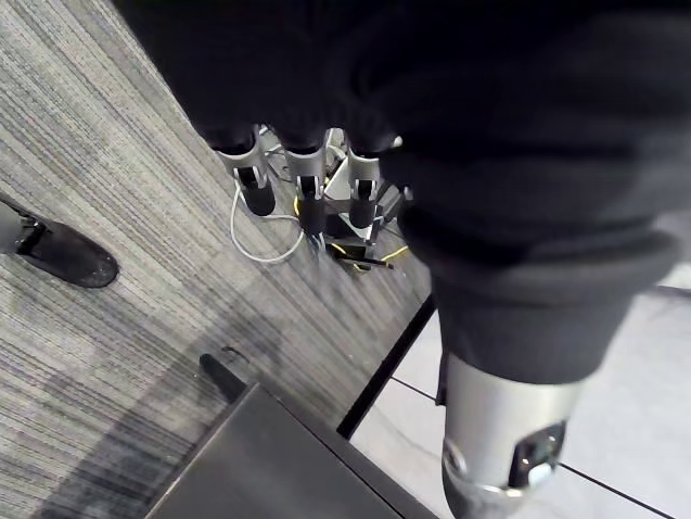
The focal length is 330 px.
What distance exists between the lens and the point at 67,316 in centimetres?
49.7

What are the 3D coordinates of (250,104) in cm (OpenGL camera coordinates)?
(-2.4, 3.8, -8.3)

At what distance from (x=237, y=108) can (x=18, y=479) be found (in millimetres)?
696

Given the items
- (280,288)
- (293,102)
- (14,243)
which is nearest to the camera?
(293,102)

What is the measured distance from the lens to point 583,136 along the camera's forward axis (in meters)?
0.041

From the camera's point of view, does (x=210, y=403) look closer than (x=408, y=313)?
Yes

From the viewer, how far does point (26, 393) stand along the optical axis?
1.543 feet

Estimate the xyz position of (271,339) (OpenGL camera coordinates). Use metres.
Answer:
(-0.159, -0.174, -0.697)

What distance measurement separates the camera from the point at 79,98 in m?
0.489

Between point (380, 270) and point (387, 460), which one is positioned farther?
point (380, 270)

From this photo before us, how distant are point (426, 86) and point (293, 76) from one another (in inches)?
1.28

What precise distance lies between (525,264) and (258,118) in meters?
0.074

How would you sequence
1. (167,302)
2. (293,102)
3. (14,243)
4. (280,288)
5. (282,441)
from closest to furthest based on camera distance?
(293,102)
(282,441)
(14,243)
(167,302)
(280,288)

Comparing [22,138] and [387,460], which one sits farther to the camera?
[387,460]

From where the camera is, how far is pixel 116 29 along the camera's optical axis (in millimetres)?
507

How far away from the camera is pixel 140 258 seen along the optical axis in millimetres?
546

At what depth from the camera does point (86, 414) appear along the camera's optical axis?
51.5cm

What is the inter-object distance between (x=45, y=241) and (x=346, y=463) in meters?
0.480

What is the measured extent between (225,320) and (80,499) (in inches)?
13.92

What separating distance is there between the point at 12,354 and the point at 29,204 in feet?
0.698

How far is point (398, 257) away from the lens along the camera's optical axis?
88.9 centimetres

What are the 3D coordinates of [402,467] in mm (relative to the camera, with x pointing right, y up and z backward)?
(123, -446, -677)

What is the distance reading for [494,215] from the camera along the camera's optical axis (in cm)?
6.0
